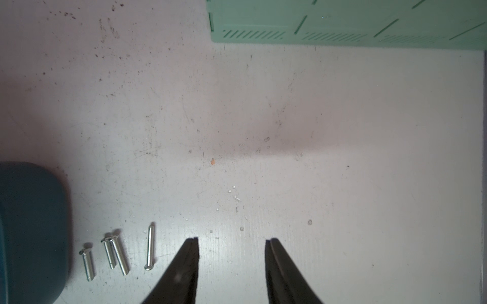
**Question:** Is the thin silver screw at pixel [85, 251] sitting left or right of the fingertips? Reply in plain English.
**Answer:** To grasp the thin silver screw at pixel [85, 251], the jaws have to slide left.

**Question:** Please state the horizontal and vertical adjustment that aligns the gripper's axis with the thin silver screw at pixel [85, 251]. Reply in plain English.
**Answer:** To center the thin silver screw at pixel [85, 251] on the tool axis, the gripper moves 16.0 cm to the left and 8.1 cm down.

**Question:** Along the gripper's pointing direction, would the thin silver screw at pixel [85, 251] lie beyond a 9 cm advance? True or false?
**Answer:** false

